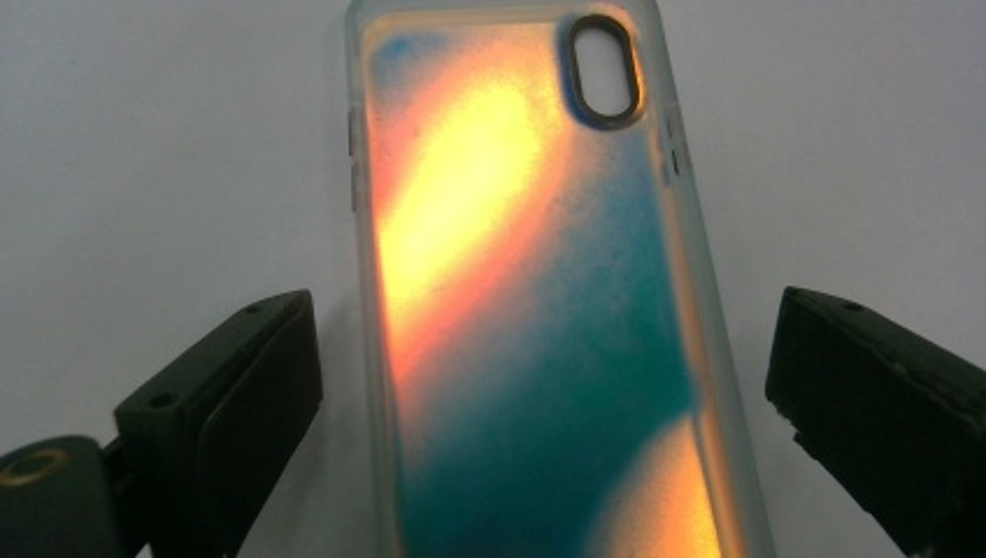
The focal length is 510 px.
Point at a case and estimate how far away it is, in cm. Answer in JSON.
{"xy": [536, 326], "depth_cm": 11.1}
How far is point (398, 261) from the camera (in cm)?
11.1
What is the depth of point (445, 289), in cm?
11.0
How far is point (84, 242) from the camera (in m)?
0.11
